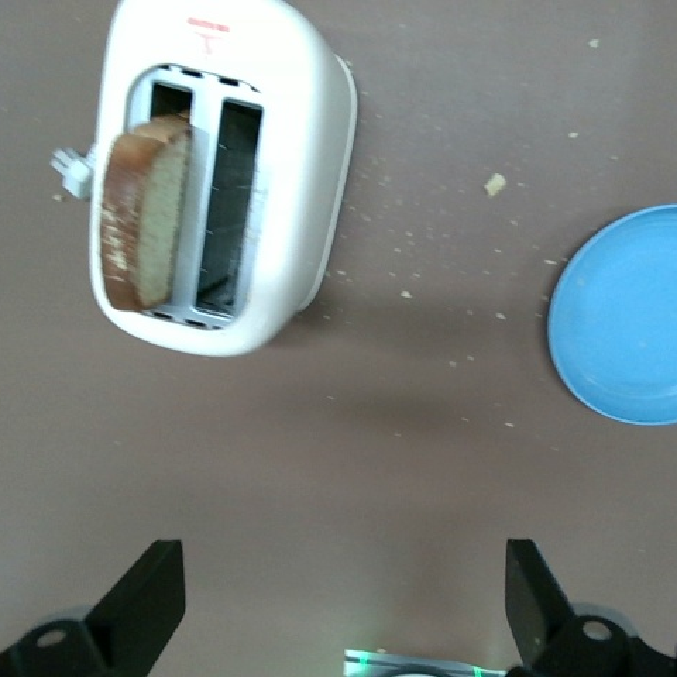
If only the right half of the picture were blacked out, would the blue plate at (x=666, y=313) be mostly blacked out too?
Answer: yes
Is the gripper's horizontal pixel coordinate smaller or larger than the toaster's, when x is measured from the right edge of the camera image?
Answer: smaller
